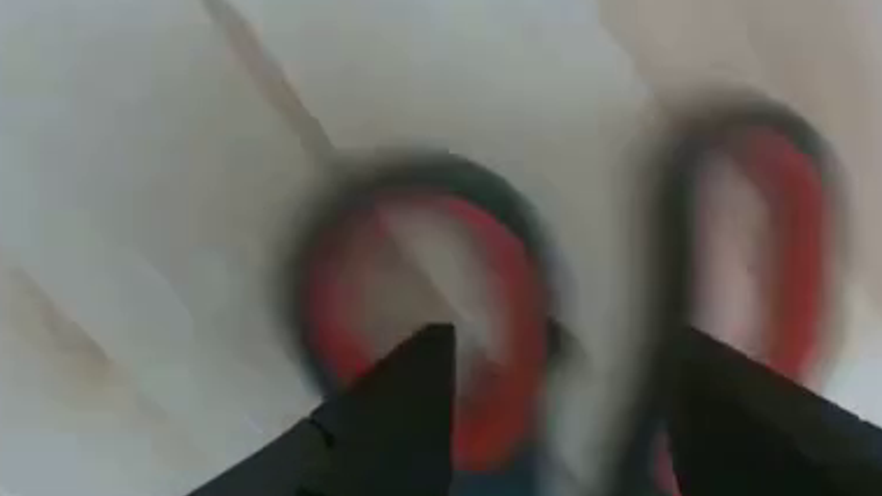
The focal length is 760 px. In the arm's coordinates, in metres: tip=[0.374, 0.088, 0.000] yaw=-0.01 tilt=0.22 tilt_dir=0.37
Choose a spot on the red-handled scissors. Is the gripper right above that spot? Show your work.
Red-handled scissors: pixel (429, 303)
Spot straight below the gripper: (547, 325)
Gap right in the picture ~ -0.018 m
Gap up in the picture ~ 0.005 m
Picture right, in the arm's axes = (cos(yaw), sin(yaw)) = (cos(-0.01), sin(-0.01)) = (1.000, -0.010)
Picture up, in the arm's axes = (-sin(yaw), cos(yaw)) = (0.010, 1.000)
Move = gap right * picture right + gap up * picture up = -0.018 * (1.000, -0.010) + 0.005 * (0.010, 1.000) = (-0.018, 0.005) m
New position = tip + move = (0.374, 0.088) + (-0.018, 0.005) = (0.356, 0.093) m
Length of the move = sqrt((-0.018)**2 + 0.005**2) = 0.019 m
Lined up (within 0.02 m)? 0.019 < 0.02, so yes
